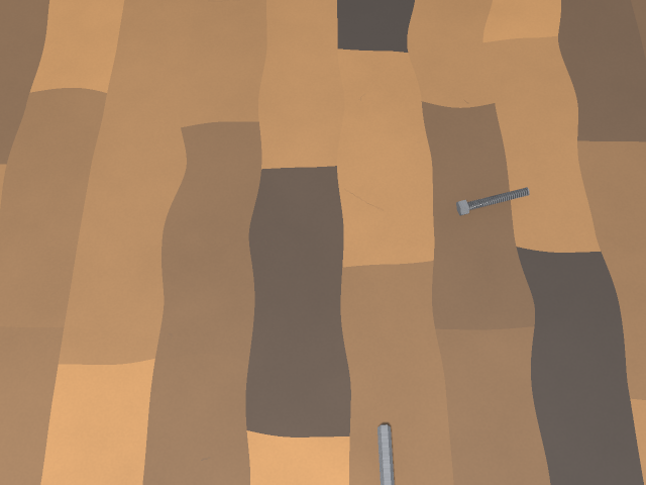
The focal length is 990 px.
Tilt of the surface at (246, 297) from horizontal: 0 degrees
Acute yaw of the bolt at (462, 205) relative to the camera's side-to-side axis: 16 degrees
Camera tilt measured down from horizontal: 56 degrees
